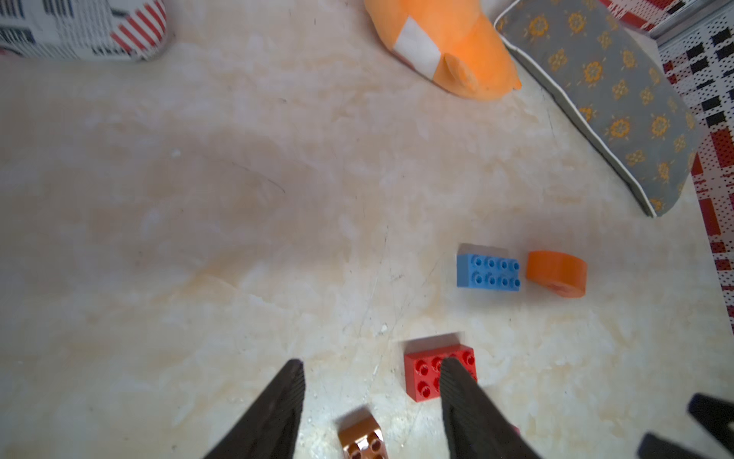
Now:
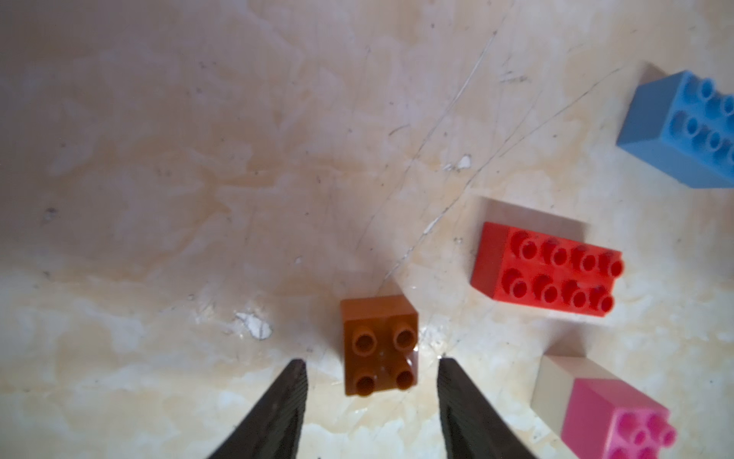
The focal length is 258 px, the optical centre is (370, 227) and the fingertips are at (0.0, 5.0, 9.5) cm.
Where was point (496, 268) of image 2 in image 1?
[413, 383]
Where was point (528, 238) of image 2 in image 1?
[422, 364]
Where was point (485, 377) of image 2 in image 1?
[432, 448]
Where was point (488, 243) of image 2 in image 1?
[407, 368]
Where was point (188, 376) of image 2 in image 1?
out of view
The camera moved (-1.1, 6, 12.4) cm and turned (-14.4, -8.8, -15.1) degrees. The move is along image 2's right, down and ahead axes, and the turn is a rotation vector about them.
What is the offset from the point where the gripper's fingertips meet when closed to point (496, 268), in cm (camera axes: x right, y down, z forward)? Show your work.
Same point in image 1: (413, 383)
Lens distortion: small
Without the rotation = (413, 383) rotated by (14.4, 8.8, 15.1) degrees = (416, 318)
Disparity in x = 416 - 496 = -80 px
Pixels from centre = 416 - 370 = 46 px
Depth = (focal length · move right - pixels from centre · move ahead) / disparity = (258 · (-1.1) - 46 · 12.4) / (-80) = (-283.8 - 570.4) / (-80) = -854.2 / (-80) = 10.7 cm
Right of the camera = (x - centre x) · depth / focal length = (496 - 370) · 10.7 / 258 = 5.2 cm
Down from the camera = (y - centre y) · depth / focal length = (268 - 227) · 10.7 / 258 = 1.7 cm
Offset = (right, down, depth) - fingertips = (5.2, 1.7, 10.7) - (0.0, 5.0, 9.5) = (5.2, -3.3, 1.2) cm
Would the fingertips close on that exact spot? no
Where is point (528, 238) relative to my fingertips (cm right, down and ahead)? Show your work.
Same point in image 1: (422, 364)
Lens distortion: small
Without the rotation = (422, 364) rotated by (14.4, 8.8, 15.1) degrees = (430, 306)
Disparity in x = 430 - 528 = -98 px
Pixels from centre = 430 - 370 = 60 px
Depth = (focal length · move right - pixels from centre · move ahead) / disparity = (258 · (-1.1) - 60 · 12.4) / (-98) = (-283.8 - 744) / (-98) = -1027.8 / (-98) = 10.5 cm
Right of the camera = (x - centre x) · depth / focal length = (528 - 370) · 10.5 / 258 = 6.4 cm
Down from the camera = (y - centre y) · depth / focal length = (238 - 227) · 10.5 / 258 = 0.4 cm
Offset = (right, down, depth) - fingertips = (6.4, 0.4, 10.5) - (0.0, 5.0, 9.5) = (6.4, -4.6, 1.0) cm
Would the fingertips close on that exact spot? no
